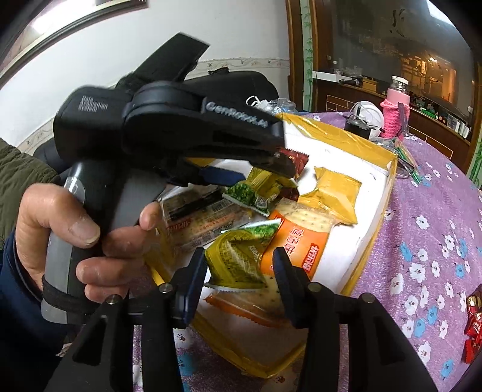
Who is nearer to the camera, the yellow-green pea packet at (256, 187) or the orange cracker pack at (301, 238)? The orange cracker pack.
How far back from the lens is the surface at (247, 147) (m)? It's roughly 0.099 metres from the lens.
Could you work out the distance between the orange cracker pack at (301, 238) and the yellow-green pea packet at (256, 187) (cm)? About 6.4 centimetres apart.
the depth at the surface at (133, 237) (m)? Roughly 0.088 metres.
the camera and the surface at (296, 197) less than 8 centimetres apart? nope
